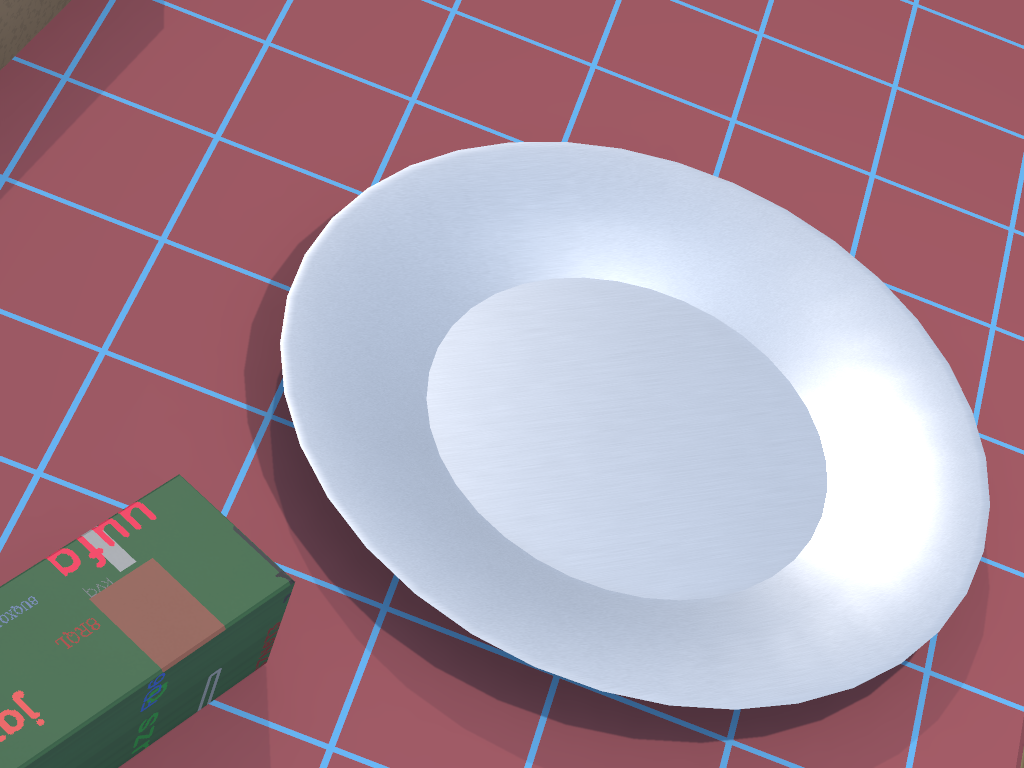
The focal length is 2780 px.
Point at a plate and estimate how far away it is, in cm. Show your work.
Position in the image: (635, 425)
Edges: (303, 259), (967, 591)
Apparent size = sqrt((967 - 303)^2 + (591 - 259)^2) = 742 px
Actual size ≈ 21.9 cm
Depth = focal length * actual size / apparent size = 2780 * 21.9 / 742 = 82.1 cm
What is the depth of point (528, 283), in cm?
87.1
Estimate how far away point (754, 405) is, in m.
0.86
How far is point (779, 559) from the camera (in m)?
0.82
